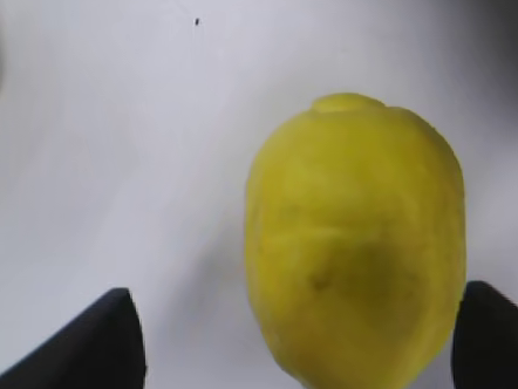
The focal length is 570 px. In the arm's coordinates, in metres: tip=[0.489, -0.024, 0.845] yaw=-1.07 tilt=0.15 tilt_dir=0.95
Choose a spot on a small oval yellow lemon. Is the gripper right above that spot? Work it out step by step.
Small oval yellow lemon: at (354, 247)
Going straight down, the gripper lands at: (304, 307)
Error right in the image ~ 0.011 m
Error up in the image ~ 0.014 m
Image right, in the arm's axes = (cos(yaw), sin(yaw)) = (cos(-1.07), sin(-1.07)) = (0.480, -0.877)
Image up, in the arm's axes = (-sin(yaw), cos(yaw)) = (0.877, 0.480)
Move = error right * image right + error up * image up = 0.011 * (0.480, -0.877) + 0.014 * (0.877, 0.480) = (0.018, -0.003) m
Goal = tip + move = (0.489, -0.024) + (0.018, -0.003) = (0.507, -0.027) m
Distance to move = sqrt(0.018**2 + (-0.003)**2) = 0.018 m
Lined up (within 0.02 m)? 0.018 < 0.02, so yes
